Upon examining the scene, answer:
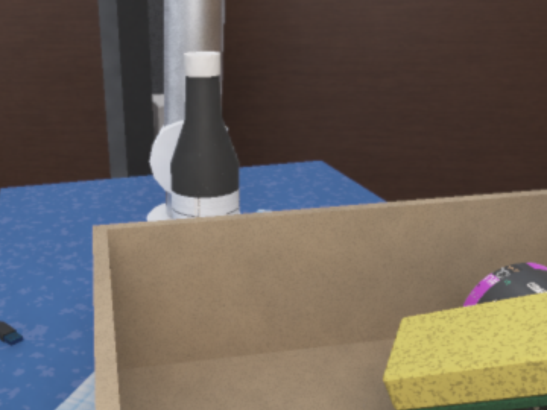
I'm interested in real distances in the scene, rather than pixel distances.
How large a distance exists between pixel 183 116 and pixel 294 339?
10.84 inches

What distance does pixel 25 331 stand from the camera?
556 millimetres

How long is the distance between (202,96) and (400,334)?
0.806 feet

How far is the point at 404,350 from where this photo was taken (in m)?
0.403

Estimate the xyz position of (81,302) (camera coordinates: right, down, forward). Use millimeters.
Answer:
(-183, 93, 609)

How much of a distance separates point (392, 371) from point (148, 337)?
200mm

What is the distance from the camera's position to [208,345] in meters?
0.514

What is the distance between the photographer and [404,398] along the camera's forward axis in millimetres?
381

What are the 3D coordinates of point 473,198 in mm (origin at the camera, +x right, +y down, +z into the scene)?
(157, -5, 538)

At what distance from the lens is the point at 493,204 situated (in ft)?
1.771

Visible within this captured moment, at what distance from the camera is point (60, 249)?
73.0cm

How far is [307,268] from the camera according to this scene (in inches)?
20.26

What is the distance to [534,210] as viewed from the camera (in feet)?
1.810

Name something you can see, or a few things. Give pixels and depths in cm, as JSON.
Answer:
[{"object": "sponge", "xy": [503, 357], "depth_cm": 35.8}]
